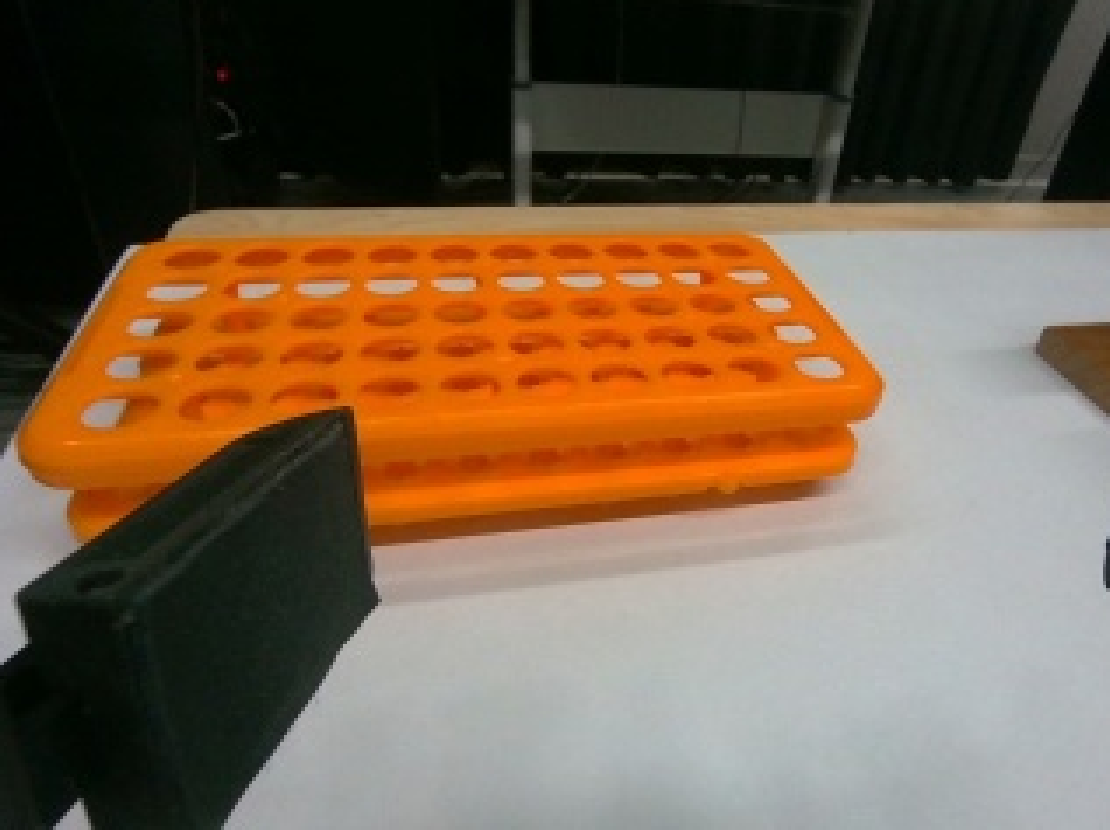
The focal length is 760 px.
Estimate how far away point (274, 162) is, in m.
1.818
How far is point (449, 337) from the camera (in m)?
0.245
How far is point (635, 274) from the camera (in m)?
0.301
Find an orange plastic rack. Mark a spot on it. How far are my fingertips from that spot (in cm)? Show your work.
Where the fingertips would meet: at (730, 461), depth ≈ 11.4 cm
Orange plastic rack: at (565, 369), depth ≈ 23.7 cm
Forward = object depth - fingertip depth = 23.7 - 11.4 = 12.3 cm
Right of the fingertips ≈ -4.1 cm
Down from the fingertips ≈ -2.0 cm
Total distance = √(forward² + right² + down²) = √(12.3² + (-4.1)² + (-2.0)²) = 13.1 cm
